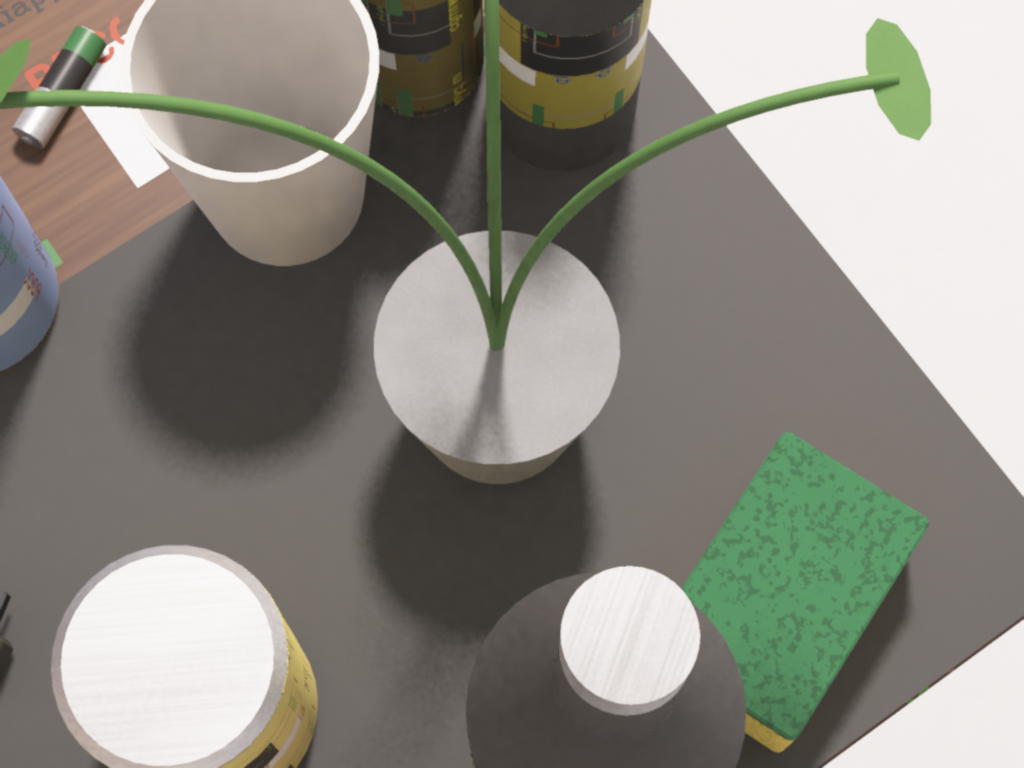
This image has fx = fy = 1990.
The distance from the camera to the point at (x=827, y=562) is 27.6 inches.
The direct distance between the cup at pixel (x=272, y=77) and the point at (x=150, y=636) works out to 9.4 inches.
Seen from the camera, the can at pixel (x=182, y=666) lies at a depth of 24.4 inches.
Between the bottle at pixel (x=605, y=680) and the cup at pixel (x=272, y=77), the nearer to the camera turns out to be the bottle.
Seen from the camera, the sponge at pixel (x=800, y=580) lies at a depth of 27.5 inches.
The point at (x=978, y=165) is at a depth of 60.8 inches.
